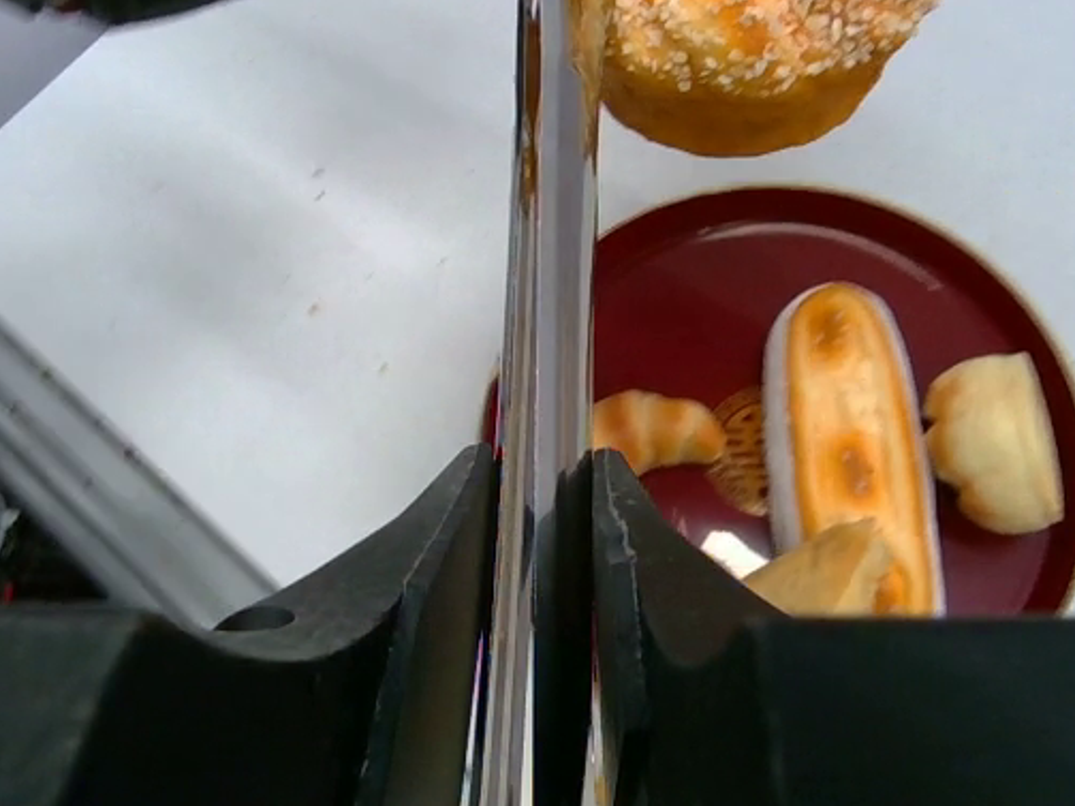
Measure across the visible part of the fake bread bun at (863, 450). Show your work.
Physical size ≈ 7.2 cm
Edge pixels: (769, 460), (924, 445)
Apparent size = √((924 - 769)² + (460 - 445)²) = 156 px
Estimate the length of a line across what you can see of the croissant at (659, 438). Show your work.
Physical size ≈ 3.6 cm
Edge pixels: (659, 396), (659, 467)
Apparent size = 467 - 396 = 71 px
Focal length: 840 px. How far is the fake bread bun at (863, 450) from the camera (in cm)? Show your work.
Distance = focal length · physical size / apparent size = 840 · 7.2 / 156 = 38.8 cm
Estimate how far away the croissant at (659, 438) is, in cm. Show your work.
Distance = focal length · physical size / apparent size = 840 · 3.6 / 71 = 42.6 cm
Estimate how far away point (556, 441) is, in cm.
12.7
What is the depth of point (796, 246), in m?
0.48
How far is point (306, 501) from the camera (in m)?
0.47
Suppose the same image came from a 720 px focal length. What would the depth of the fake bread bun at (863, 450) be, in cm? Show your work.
Distance = focal length · physical size / apparent size = 720 · 7.2 / 156 = 33.2 cm
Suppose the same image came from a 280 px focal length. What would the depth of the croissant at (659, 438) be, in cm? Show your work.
Distance = focal length · physical size / apparent size = 280 · 3.6 / 71 = 14.2 cm
